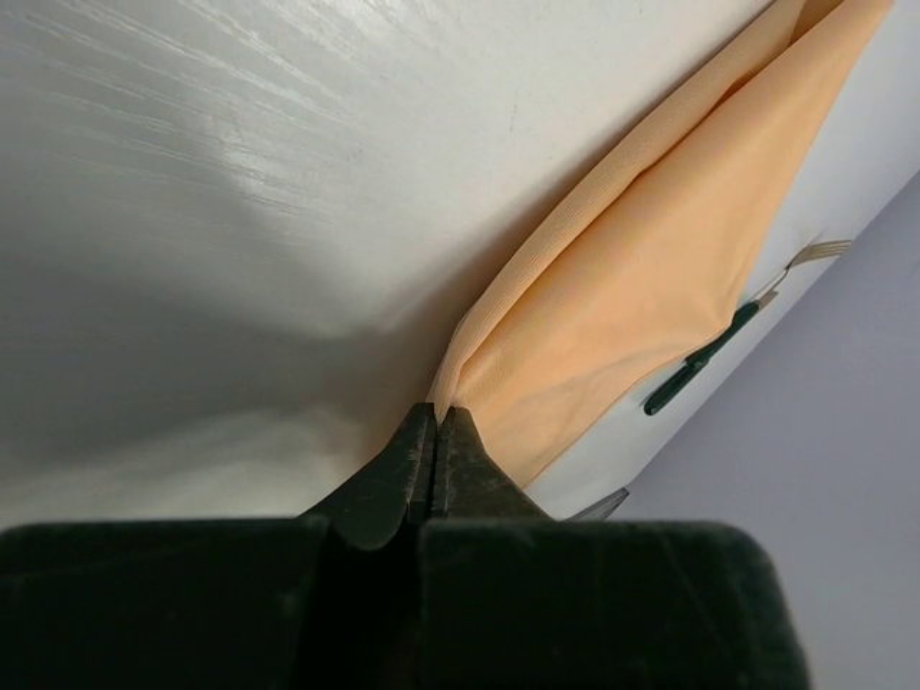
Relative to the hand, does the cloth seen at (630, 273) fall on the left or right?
right

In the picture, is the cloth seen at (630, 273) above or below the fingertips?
above

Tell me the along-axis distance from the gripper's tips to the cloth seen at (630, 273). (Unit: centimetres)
5.9 cm

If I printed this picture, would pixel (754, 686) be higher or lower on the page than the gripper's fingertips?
lower

